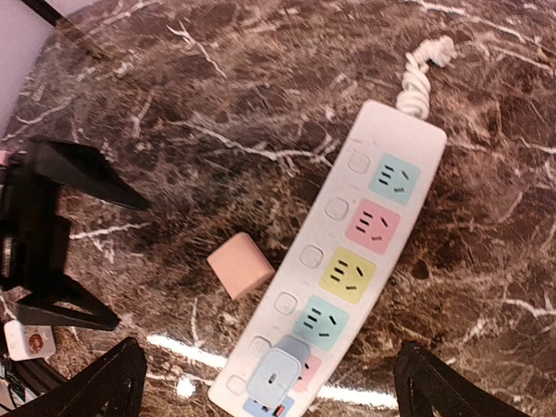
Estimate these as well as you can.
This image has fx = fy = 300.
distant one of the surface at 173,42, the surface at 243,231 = surface at 173,42
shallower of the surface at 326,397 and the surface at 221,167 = surface at 326,397
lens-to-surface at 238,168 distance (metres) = 0.291
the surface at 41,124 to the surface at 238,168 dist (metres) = 0.433
